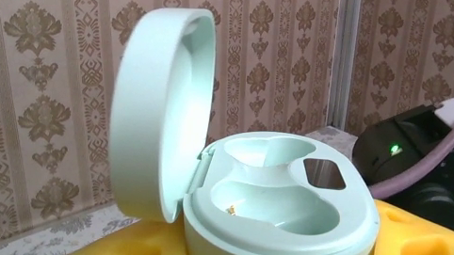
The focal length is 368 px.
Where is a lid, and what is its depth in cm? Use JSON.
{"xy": [160, 111], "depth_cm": 5.5}
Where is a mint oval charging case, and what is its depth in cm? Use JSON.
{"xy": [282, 234], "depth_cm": 6.0}
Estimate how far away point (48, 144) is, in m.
0.558
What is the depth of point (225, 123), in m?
0.796
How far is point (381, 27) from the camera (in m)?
0.917
